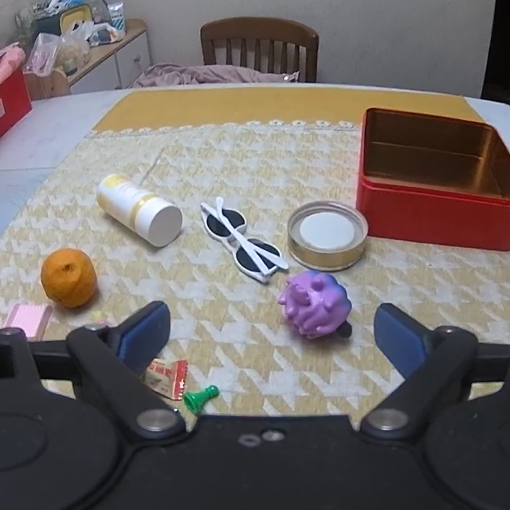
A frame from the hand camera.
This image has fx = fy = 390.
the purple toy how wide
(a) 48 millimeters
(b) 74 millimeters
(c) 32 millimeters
a
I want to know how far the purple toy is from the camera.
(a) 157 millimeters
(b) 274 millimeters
b
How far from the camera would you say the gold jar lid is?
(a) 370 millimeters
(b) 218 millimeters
a
